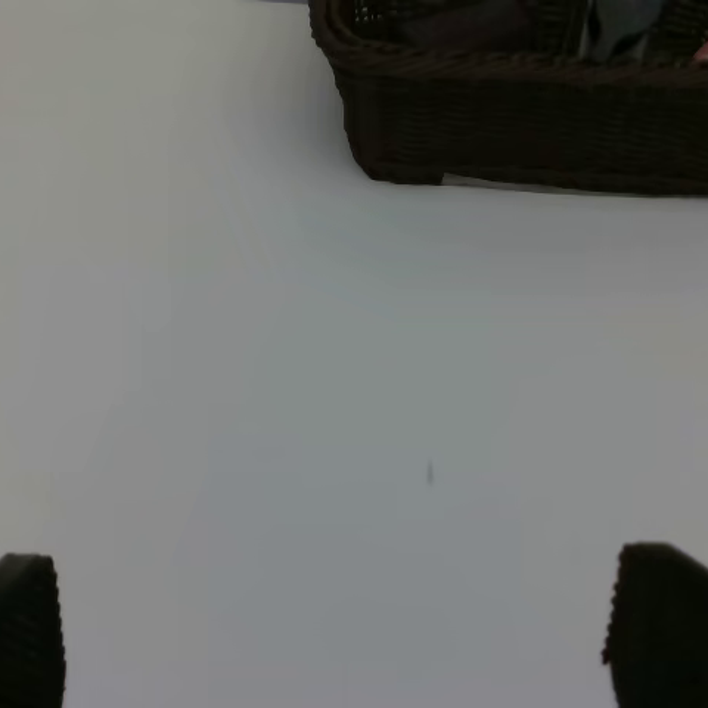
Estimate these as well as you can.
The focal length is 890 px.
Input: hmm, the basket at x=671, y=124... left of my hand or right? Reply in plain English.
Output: To center on the basket at x=671, y=124, the arm must translate right.
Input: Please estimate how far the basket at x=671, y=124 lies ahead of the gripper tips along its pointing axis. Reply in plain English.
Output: In the pointing direction, the distance still to close between the jaws and the basket at x=671, y=124 is 38.0 centimetres.
